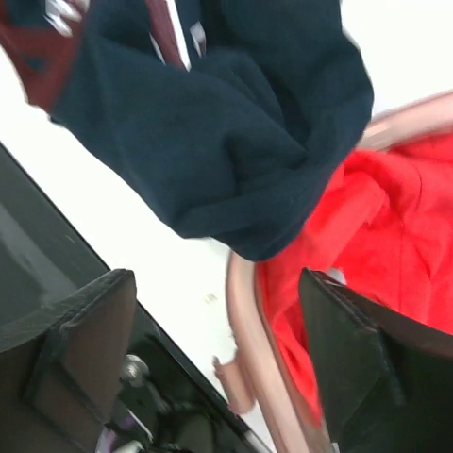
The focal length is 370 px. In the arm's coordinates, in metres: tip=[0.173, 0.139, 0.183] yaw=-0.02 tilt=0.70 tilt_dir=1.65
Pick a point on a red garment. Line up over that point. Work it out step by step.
Red garment: at (418, 222)
Where the gripper would land: (231, 210)
Offset right in the picture ≈ 0.127 m
Offset up in the picture ≈ 0.005 m, after correcting for the viewing angle (in raw pixels, the point is below the landing spot)
Picture right, in the arm's axes = (cos(yaw), sin(yaw)) = (cos(-0.02), sin(-0.02)) = (1.000, -0.020)
Picture up, in the arm's axes = (-sin(yaw), cos(yaw)) = (0.020, 1.000)
Move = offset right * picture right + offset up * picture up = 0.127 * (1.000, -0.020) + 0.005 * (0.020, 1.000) = (0.127, 0.002) m
Target = tip + move = (0.173, 0.139) + (0.127, 0.002) = (0.300, 0.141) m
Length of the move = sqrt(0.127^2 + 0.002^2) = 0.127 m
Lined up before the move (within 0.02 m)? 0.127 >= 0.02, so no
